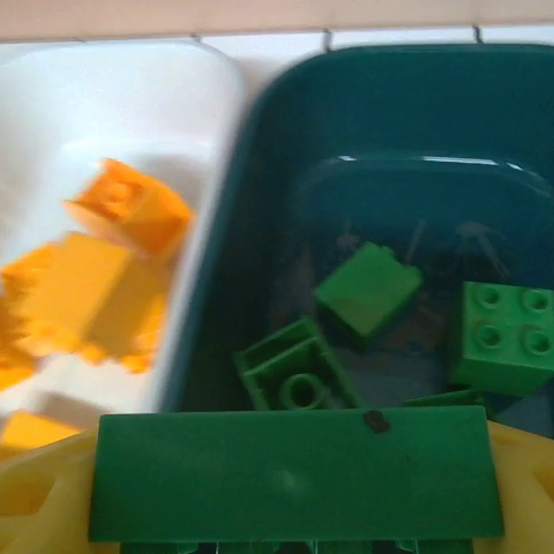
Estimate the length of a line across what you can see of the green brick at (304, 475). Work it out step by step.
True size ≈ 6.1 cm
Edge pixels: (92, 480), (494, 472)
Size in the image = sqrt((494 - 92)^2 + (480 - 472)^2) = 402 px
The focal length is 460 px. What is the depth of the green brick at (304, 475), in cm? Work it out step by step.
Distance = focal length * true size / size in the image = 460 * 6.1 / 402 = 7.0 cm
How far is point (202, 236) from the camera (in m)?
0.171
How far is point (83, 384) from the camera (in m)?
0.219
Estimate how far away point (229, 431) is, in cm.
6.9
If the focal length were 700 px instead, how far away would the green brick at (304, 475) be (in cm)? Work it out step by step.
Distance = focal length * true size / size in the image = 700 * 6.1 / 402 = 10.6 cm
